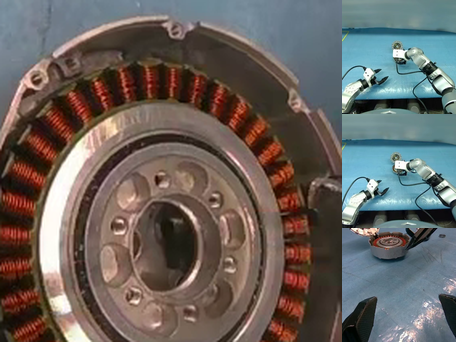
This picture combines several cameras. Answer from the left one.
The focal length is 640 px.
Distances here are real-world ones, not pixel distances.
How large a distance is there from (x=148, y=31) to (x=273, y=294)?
0.065 m

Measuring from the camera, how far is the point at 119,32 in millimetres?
139

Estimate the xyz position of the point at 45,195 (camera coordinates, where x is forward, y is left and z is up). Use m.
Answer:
(0.128, 0.025, -0.005)

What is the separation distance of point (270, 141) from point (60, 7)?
0.063m

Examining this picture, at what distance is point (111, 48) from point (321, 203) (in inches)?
2.29

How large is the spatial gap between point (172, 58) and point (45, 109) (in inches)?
1.41

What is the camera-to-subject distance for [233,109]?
0.152 metres

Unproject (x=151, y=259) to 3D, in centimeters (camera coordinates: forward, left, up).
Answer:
(14.3, 0.5, -1.9)

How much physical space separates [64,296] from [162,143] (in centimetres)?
3.9

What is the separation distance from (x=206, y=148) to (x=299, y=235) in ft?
0.098

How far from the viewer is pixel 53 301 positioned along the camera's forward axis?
5.00 inches

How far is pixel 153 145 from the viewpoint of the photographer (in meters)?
0.140

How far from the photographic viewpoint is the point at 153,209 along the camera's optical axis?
0.468ft

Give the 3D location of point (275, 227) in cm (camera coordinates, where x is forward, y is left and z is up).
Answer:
(15.4, -2.3, -1.3)

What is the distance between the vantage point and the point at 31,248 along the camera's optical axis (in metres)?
0.127

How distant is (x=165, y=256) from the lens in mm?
145

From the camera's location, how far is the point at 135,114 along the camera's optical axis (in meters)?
0.138

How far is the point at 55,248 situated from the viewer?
5.04 inches
